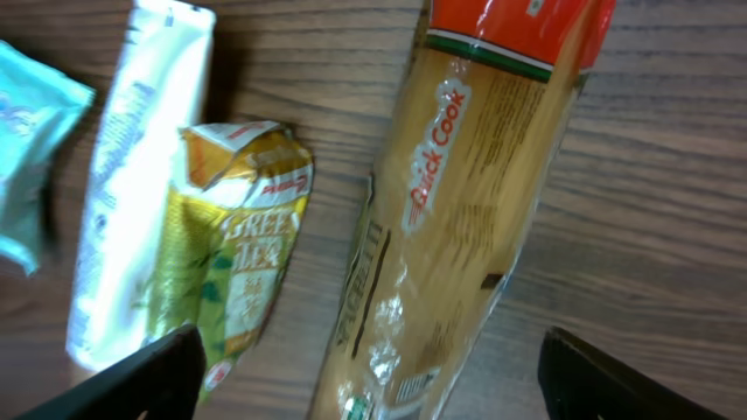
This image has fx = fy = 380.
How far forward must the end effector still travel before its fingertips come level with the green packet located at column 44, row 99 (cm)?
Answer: 12.3
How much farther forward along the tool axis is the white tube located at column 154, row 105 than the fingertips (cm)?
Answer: 9.2
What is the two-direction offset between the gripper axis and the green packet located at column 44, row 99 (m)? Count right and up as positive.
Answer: [-0.166, 0.042]
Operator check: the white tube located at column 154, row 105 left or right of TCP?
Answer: left
